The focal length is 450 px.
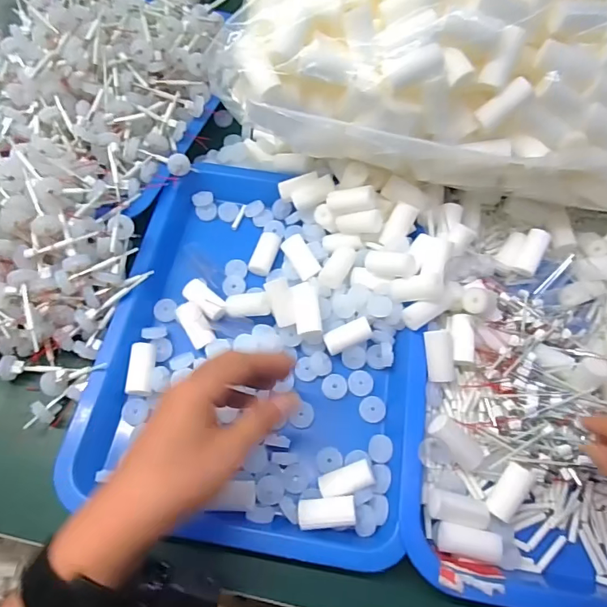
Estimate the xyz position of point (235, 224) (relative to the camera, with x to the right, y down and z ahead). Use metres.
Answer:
(-0.069, -0.080, 0.451)

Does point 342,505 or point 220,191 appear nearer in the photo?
point 342,505

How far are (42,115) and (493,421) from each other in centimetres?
48.2

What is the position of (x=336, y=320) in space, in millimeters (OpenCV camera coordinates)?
(28, 15, 391)

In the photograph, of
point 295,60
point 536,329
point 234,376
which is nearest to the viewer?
point 234,376

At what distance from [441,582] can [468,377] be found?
0.151 metres

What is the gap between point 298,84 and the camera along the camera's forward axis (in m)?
0.337

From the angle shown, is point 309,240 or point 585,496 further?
point 309,240

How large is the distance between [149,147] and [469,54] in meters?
0.301

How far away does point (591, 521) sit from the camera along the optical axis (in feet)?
1.107

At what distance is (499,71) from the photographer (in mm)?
322

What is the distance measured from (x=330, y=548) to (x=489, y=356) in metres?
0.200

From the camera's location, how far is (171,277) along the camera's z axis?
426 mm

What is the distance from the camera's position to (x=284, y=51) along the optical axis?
1.035ft

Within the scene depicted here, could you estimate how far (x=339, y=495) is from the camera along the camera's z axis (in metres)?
0.323

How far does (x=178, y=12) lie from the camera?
1.577 feet

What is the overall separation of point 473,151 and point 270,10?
0.614ft

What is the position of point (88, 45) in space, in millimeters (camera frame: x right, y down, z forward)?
(-197, -236, 408)

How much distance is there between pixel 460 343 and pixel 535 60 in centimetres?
22.2

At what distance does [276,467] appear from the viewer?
13.53 inches

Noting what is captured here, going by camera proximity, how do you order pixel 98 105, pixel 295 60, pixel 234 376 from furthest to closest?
pixel 98 105, pixel 295 60, pixel 234 376

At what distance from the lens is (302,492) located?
34.0 cm

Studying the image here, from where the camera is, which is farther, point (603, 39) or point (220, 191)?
point (220, 191)
